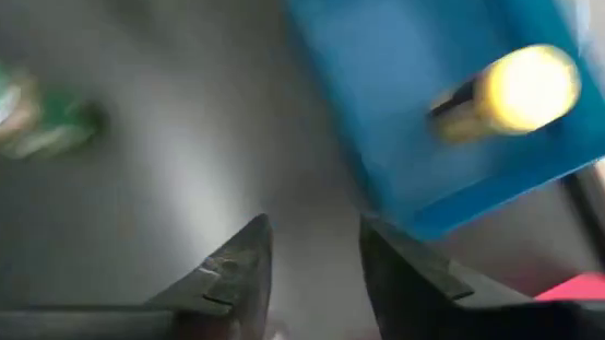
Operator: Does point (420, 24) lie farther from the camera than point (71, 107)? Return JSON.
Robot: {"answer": true}
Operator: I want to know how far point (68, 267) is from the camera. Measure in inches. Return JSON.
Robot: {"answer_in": 12.1}
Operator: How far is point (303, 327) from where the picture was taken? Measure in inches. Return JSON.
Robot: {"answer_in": 12.4}
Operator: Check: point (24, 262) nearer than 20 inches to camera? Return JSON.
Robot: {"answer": true}
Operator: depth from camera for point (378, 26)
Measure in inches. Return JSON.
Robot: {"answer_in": 13.2}
